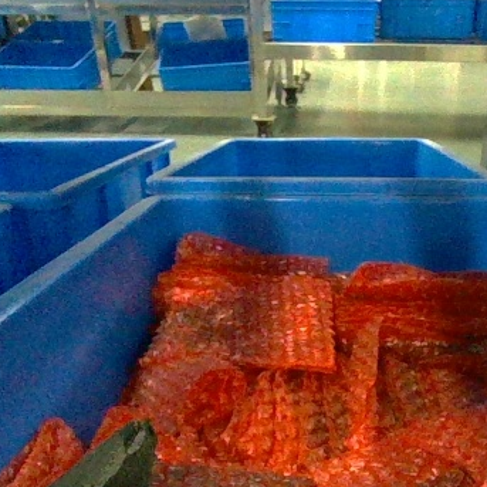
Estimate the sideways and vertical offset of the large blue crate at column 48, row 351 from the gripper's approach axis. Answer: left: 0.163 metres, down: 0.106 metres
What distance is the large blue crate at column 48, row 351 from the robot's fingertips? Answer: 0.264 metres
